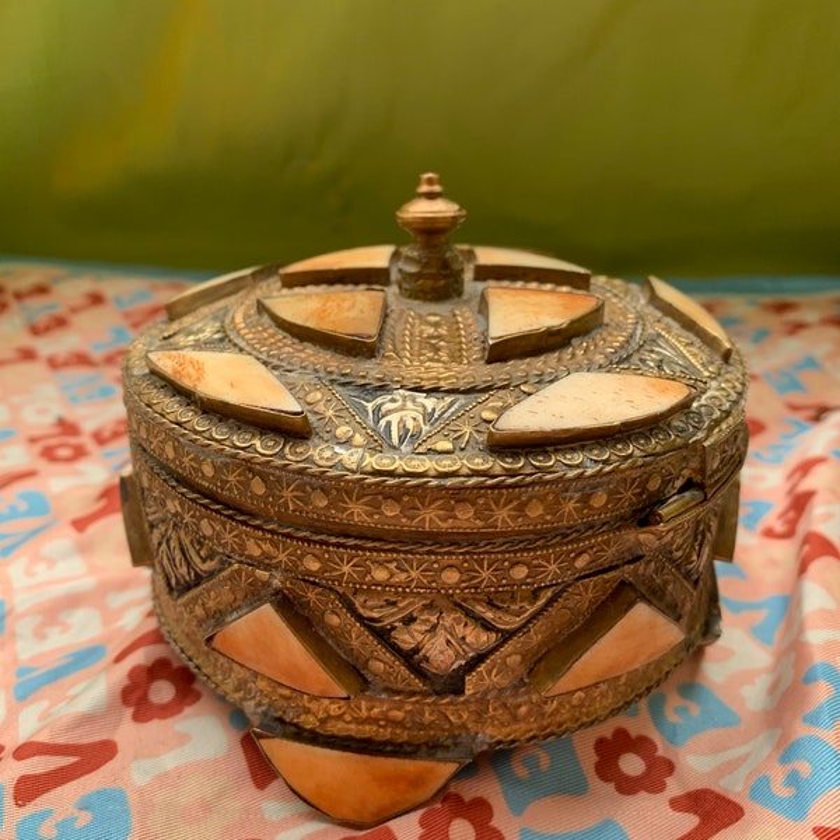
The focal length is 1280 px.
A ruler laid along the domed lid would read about 5 in.
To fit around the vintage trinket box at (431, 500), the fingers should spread 5 in.
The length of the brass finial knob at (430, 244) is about 1 in.
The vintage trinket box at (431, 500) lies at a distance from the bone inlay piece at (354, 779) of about 3 in.
